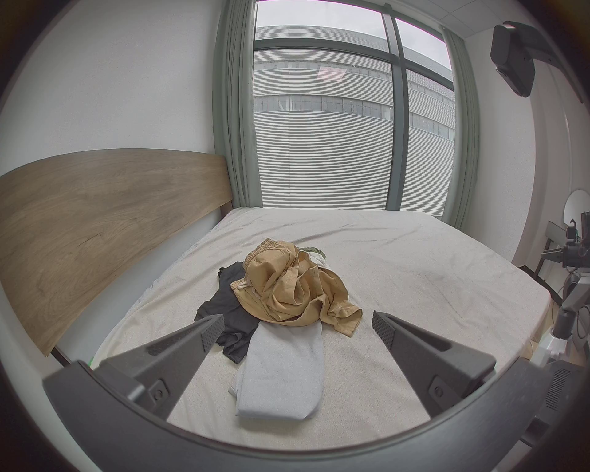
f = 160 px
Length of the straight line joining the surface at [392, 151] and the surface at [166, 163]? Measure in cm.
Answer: 184.2 cm.
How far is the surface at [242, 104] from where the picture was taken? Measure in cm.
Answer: 99.3 cm.
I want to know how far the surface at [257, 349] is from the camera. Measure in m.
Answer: 0.275 m.
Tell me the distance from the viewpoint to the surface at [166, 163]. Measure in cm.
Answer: 56.2 cm.
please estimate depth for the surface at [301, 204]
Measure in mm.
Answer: 1529 mm.
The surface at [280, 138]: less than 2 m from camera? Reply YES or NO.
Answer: YES.
